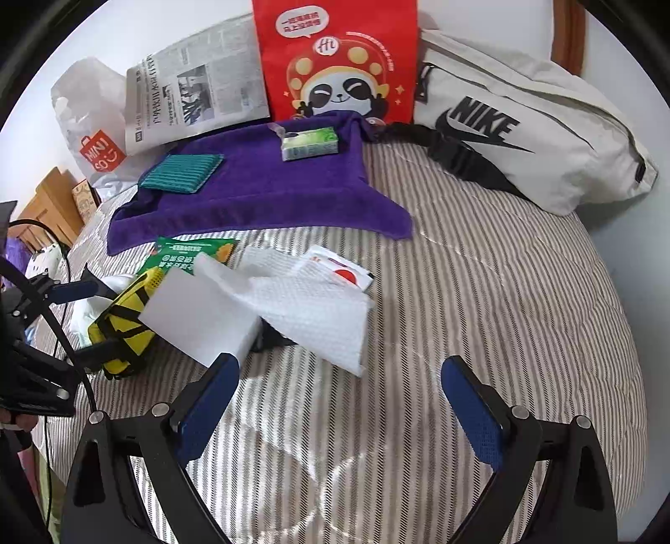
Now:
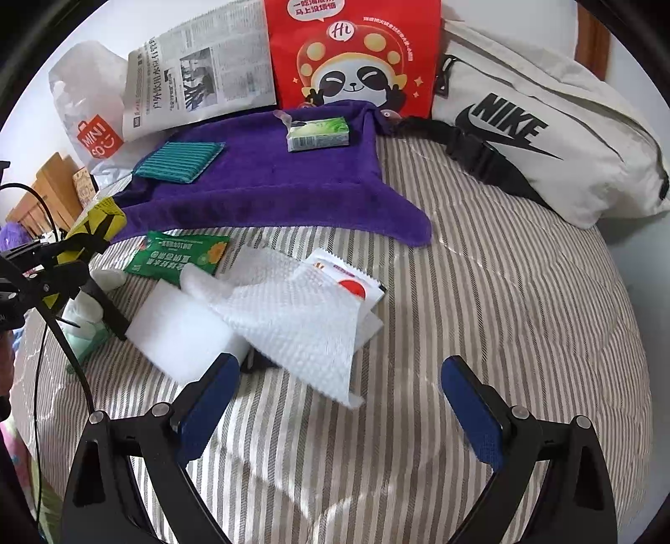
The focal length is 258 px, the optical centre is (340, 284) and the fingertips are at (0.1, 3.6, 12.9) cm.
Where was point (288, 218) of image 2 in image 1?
[287, 221]
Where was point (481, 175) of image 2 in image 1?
[460, 172]
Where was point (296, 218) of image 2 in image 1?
[294, 221]
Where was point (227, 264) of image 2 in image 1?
[234, 263]
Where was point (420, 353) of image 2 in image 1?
[406, 330]
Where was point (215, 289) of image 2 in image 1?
[228, 280]
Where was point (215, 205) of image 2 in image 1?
[219, 212]
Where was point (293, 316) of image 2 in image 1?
[297, 303]
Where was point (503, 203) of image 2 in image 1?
[481, 197]
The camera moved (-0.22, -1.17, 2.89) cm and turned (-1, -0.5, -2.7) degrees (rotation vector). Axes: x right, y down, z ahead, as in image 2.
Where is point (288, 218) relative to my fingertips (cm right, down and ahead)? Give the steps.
In image 1: (287, 221)
Lens distortion: small
Without the rotation = (287, 221) rotated by (1, 0.5, 2.7) degrees = (292, 214)
Disparity in x = 292 - 288 = 4 px, too small to triangulate
Depth ≈ 21.1 cm
Right of the camera ≈ -4.4 cm
Down from the camera ≈ -5.6 cm
Offset = (right, down, depth) - fingertips = (-4.4, -5.6, 21.1) - (0.1, 3.6, 12.9) = (-4.5, -9.2, 8.2) cm
Between the fingers? no
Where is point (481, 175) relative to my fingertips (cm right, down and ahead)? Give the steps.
In image 1: (460, 172)
Lens distortion: too large to triangulate
Depth ≈ 24.7 cm
Right of the camera ≈ 16.3 cm
Down from the camera ≈ -12.7 cm
Offset = (right, down, depth) - fingertips = (16.3, -12.7, 24.7) - (0.1, 3.6, 12.9) = (16.2, -16.3, 11.8) cm
Between the fingers? no
